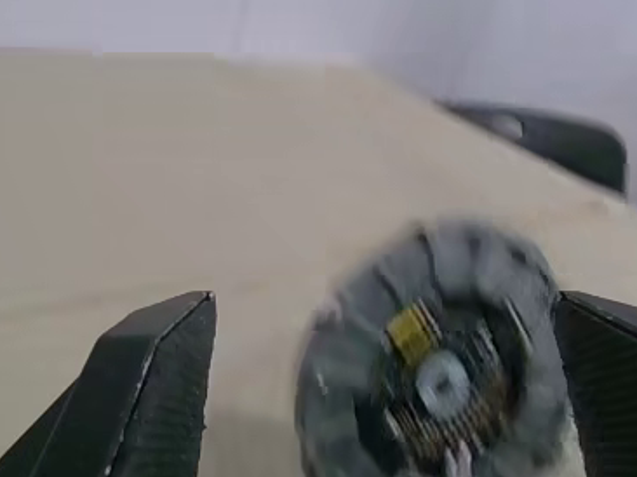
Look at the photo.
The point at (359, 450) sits 5.4in from the camera.
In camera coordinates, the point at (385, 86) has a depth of 33.0in.
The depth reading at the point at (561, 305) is 4.0in.
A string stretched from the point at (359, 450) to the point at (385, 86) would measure 29.2in.
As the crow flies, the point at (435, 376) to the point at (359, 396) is 0.7in.
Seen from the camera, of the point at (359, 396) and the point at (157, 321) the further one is the point at (359, 396).
